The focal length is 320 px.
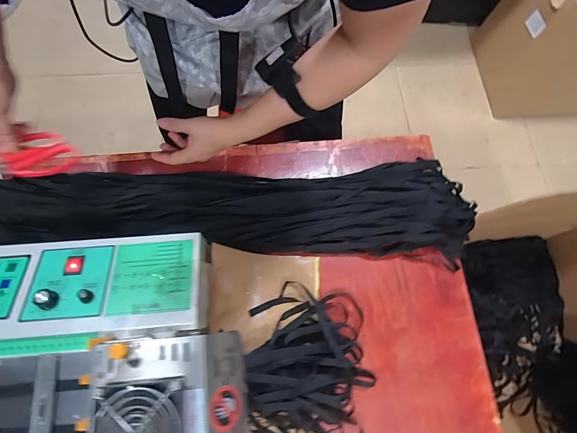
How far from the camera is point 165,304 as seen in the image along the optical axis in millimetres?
417

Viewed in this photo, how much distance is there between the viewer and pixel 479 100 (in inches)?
53.99

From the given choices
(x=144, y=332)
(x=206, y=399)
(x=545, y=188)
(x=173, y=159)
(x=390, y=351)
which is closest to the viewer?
(x=206, y=399)

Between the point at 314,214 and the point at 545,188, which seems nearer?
the point at 314,214

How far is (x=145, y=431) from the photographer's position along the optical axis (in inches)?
10.62

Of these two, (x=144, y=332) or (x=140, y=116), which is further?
(x=140, y=116)

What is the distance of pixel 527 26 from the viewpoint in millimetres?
1157

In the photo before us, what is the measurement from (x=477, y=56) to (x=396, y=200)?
1157mm

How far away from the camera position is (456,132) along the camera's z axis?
4.411 ft

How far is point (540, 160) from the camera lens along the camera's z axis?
133.3 cm

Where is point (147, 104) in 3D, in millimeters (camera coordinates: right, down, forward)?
(-638, -502, 1379)

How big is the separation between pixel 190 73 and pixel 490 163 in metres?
1.232

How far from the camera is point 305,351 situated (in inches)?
21.14

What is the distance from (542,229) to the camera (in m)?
1.006

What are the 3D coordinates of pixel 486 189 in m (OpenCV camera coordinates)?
(0.768, -0.106, 1.305)

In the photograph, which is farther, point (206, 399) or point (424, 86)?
point (424, 86)

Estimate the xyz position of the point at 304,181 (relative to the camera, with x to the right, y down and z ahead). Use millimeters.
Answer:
(30, -69, 637)

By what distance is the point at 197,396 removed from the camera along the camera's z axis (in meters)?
0.306

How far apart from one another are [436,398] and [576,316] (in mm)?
727

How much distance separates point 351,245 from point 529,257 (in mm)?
766

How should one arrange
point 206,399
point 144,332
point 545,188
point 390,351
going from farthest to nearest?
point 545,188 > point 390,351 > point 144,332 > point 206,399

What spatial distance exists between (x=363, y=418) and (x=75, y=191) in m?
0.680
